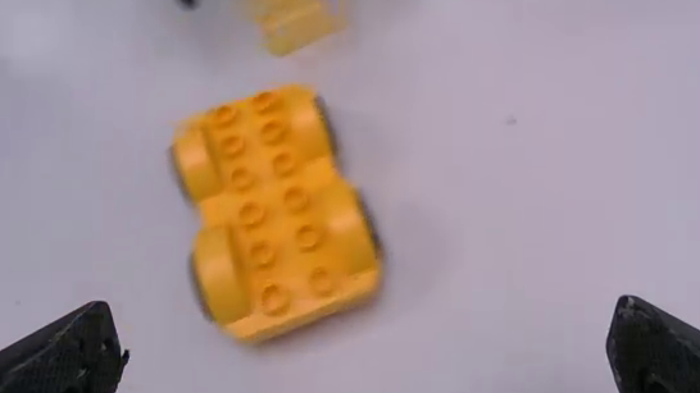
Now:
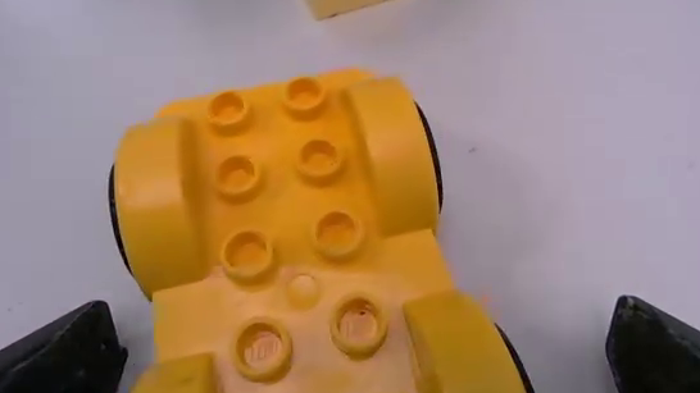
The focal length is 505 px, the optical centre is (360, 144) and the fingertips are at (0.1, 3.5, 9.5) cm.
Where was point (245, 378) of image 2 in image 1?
[244, 226]
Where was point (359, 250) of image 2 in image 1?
[293, 169]
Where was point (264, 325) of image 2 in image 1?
[251, 205]
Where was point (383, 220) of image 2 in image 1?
[303, 154]
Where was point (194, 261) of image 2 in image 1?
[216, 185]
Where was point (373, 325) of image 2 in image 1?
[301, 199]
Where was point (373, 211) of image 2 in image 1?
[298, 151]
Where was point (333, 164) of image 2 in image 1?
[278, 132]
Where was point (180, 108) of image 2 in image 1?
[199, 117]
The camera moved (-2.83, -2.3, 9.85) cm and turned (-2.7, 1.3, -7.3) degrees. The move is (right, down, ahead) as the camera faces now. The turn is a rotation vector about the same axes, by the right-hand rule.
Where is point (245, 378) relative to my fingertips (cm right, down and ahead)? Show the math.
In image 1: (244, 226)
Lens distortion: small
Corrected for the turn = (244, 226) rotated by (2.7, -1.3, 7.3) degrees = (225, 186)
Disparity in y = 186 - 378 = -192 px
Pixels from centre = 186 - 144 = 42 px
Depth = (focal length * move down - pixels from centre * move ahead) / disparity = (505 * (-2.3) - 42 * 9.85) / (-192) = (-1161.5 - 413.7) / (-192) = -1575.2 / (-192) = 8.2 cm
Right of the camera = (x - centre x) * depth / focal length = (245 - 360) * 8.2 / 505 = -1.9 cm
Down from the camera = (y - centre y) * depth / focal length = (378 - 144) * 8.2 / 505 = 3.8 cm
From the fingertips = (right, down, depth) - fingertips = (-1.9, 3.8, 8.2) - (0.1, 3.5, 9.5) = (-2.0, 0.3, -1.3) cm
Between the fingers? yes
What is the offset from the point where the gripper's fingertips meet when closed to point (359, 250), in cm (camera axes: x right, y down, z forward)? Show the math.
In image 1: (293, 169)
Lens distortion: small
Corrected for the turn = (293, 169) rotated by (2.7, -1.3, 7.3) degrees = (280, 136)
Disparity in y = 136 - 250 = -114 px
Pixels from centre = 136 - 144 = -8 px
Depth = (focal length * move down - pixels from centre * move ahead) / disparity = (505 * (-2.3) - (-8) * 9.85) / (-114) = (-1161.5 - (-78.8)) / (-114) = -1082.7 / (-114) = 9.5 cm
Right of the camera = (x - centre x) * depth / focal length = (359 - 360) * 9.5 / 505 = 0.0 cm
Down from the camera = (y - centre y) * depth / focal length = (250 - 144) * 9.5 / 505 = 2.0 cm
From the fingertips = (right, down, depth) - fingertips = (0.0, 2.0, 9.5) - (0.1, 3.5, 9.5) = (-0.1, -1.5, 0.0) cm
Between the fingers? maybe
